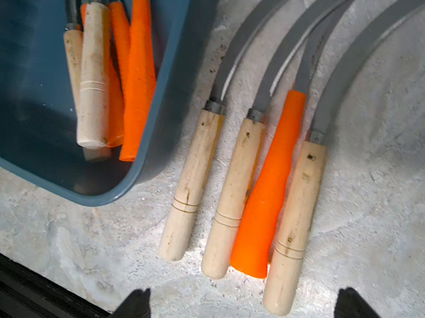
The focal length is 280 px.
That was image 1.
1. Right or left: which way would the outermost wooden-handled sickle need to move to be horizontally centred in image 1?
left
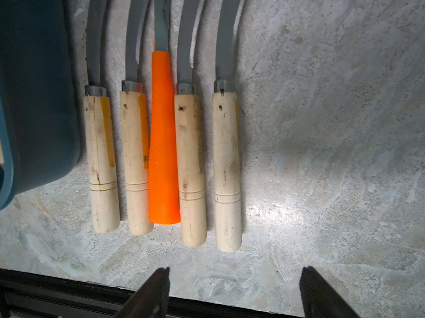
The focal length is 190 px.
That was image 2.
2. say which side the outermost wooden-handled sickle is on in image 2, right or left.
left
